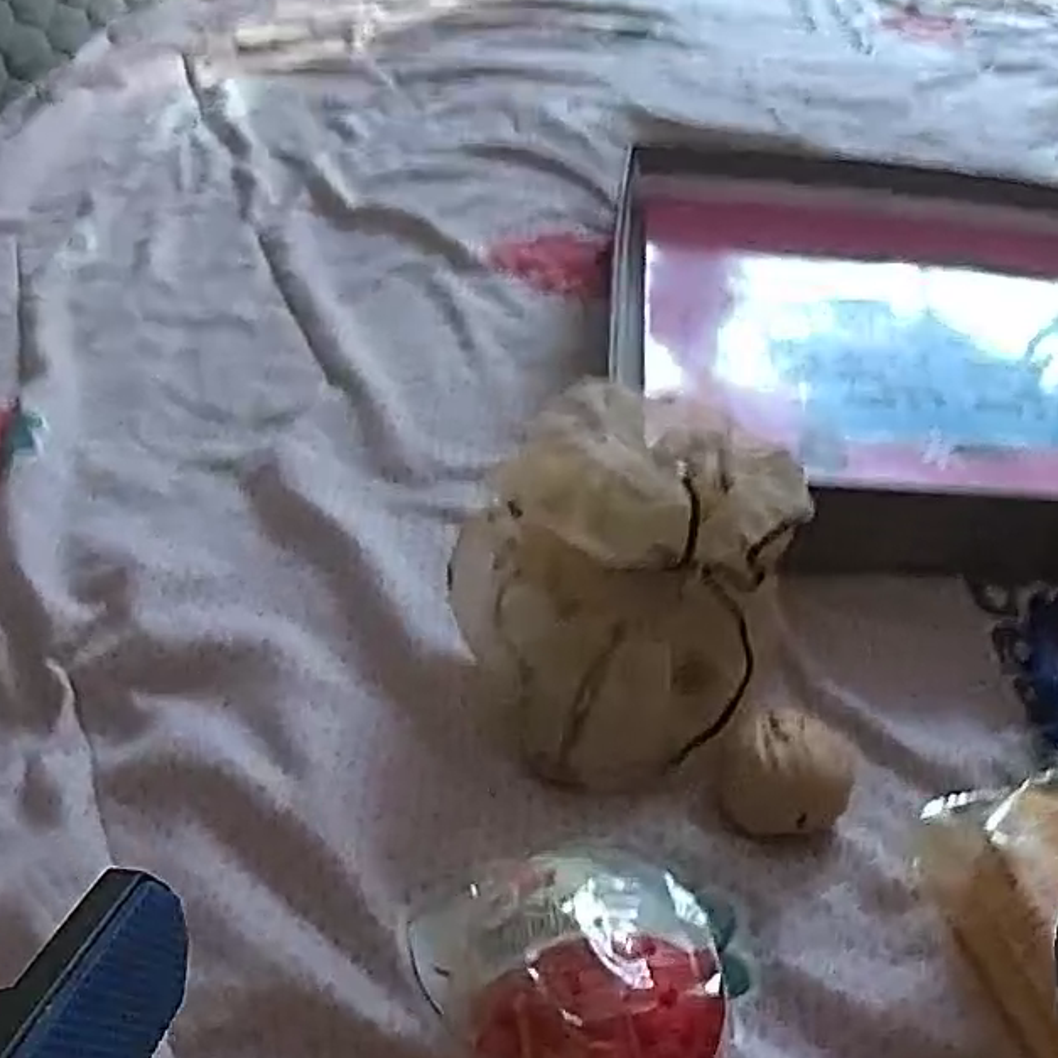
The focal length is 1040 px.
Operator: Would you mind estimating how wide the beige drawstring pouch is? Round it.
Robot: 8 centimeters
